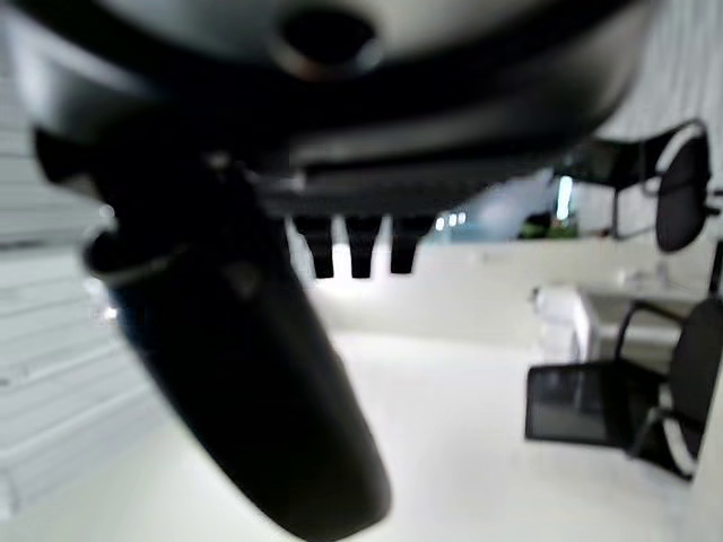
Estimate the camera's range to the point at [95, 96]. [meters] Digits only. 0.041
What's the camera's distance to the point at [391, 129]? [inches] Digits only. 1.8
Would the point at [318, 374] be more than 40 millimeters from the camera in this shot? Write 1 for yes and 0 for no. 1
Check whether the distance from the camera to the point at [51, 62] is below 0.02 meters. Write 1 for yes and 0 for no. 0
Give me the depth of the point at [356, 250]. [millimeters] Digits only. 162
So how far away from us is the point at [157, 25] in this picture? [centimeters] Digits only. 3.7
